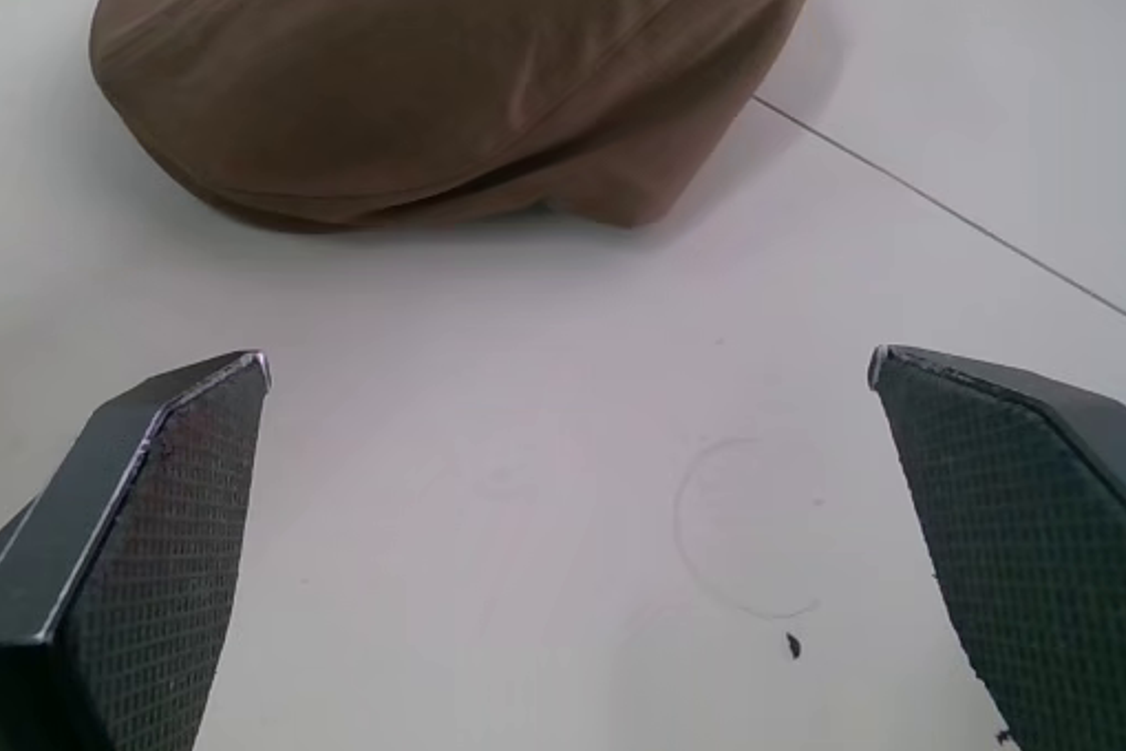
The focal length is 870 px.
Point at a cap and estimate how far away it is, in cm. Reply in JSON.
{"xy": [455, 9], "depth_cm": 23.5}
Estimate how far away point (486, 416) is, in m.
0.249
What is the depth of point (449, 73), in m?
0.239
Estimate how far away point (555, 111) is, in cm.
24.5
